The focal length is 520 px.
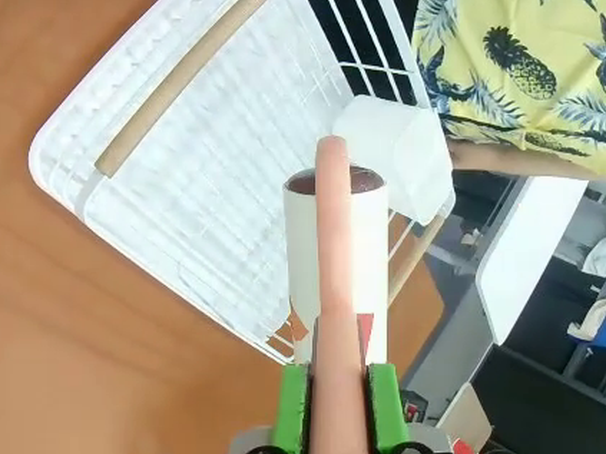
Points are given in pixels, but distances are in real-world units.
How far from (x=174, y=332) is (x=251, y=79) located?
0.949ft

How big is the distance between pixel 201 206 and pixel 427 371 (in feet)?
11.486

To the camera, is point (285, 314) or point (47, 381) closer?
point (47, 381)

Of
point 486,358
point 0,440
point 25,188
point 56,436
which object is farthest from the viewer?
point 486,358

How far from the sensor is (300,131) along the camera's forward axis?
60.2cm

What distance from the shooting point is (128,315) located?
20.06 inches

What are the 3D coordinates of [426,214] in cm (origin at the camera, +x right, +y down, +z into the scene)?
(15.3, -1.7, 63.4)

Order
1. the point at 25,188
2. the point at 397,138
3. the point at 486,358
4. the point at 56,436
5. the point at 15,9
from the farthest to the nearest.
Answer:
1. the point at 486,358
2. the point at 397,138
3. the point at 56,436
4. the point at 25,188
5. the point at 15,9

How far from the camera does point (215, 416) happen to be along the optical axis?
0.677 meters

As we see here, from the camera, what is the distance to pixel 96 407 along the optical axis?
1.694 ft

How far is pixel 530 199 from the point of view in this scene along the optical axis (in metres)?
1.263

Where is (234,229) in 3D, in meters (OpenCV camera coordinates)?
(-0.078, 0.003, 0.583)

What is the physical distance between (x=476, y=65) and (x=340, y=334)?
616mm

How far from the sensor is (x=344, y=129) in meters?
0.641

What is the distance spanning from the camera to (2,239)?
0.381 metres

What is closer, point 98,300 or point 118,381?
point 98,300

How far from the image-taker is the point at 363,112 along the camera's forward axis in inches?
24.96

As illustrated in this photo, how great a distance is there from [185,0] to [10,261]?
0.272 meters

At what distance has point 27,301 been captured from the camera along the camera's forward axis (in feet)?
1.370

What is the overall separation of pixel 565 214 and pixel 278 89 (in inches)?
56.31

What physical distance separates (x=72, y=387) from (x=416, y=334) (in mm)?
791

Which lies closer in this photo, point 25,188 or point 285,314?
point 25,188

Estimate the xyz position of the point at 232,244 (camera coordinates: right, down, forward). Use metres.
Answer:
(-0.080, 0.019, 0.588)
